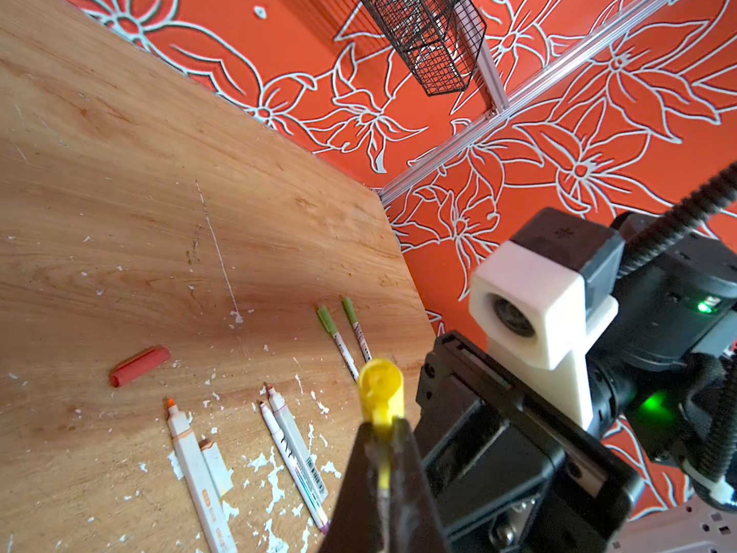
Q1. The pale grey cap at (217, 460) is the target. How far do I shift sideways and vertically to align, in m?
A1. left 0.128, down 0.187

Q2. How far do the fingertips need to slide left or right to match up with the orange-red cap at (140, 365), in m?
A2. left 0.182

Q3. What's the distance to the pale grey cap at (217, 460) from the camera position, in m?
A3. 0.282

